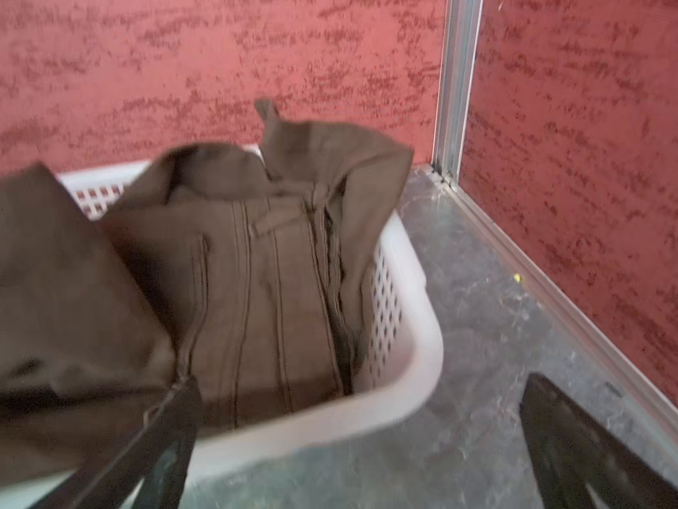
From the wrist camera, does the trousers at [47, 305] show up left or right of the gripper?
left

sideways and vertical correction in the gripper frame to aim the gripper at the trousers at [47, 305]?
15.4 centimeters to the left, 2.7 centimeters down

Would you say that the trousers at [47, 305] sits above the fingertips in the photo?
yes

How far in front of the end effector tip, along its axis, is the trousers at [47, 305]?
6.8 centimeters

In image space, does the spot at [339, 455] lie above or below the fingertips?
below

